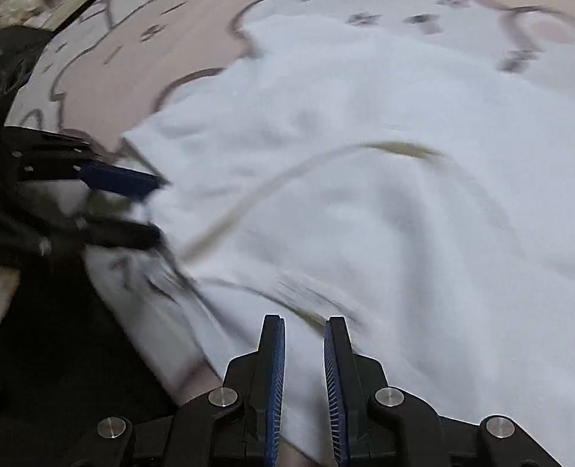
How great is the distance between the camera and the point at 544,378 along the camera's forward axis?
12.8cm

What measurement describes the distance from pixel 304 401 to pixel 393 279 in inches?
2.85

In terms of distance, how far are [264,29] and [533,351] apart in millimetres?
339

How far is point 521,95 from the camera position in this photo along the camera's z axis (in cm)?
20.7

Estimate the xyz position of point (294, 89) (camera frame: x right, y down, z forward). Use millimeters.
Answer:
(4, -108, 260)

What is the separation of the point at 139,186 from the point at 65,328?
0.414 ft

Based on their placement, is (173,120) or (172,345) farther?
(173,120)

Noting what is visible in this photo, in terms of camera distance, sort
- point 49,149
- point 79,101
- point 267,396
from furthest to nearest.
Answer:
point 79,101, point 49,149, point 267,396

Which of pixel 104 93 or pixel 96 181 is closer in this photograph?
pixel 96 181

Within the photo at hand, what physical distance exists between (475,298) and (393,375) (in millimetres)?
53

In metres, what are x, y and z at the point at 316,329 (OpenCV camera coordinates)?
(0.014, 0.046, 0.170)

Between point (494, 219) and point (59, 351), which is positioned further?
point (59, 351)

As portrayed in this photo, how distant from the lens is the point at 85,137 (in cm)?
29.3

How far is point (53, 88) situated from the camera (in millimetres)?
380

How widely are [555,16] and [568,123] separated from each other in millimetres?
164

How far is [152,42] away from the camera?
0.355m

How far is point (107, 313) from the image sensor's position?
228 mm

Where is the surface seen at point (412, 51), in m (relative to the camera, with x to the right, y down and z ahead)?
(0.097, -0.145, 0.252)

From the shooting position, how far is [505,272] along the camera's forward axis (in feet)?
0.518

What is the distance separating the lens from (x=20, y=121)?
0.372 metres

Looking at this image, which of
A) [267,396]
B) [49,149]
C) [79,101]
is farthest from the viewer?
[79,101]

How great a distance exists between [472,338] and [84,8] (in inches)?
30.10

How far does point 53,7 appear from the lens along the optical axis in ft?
1.750
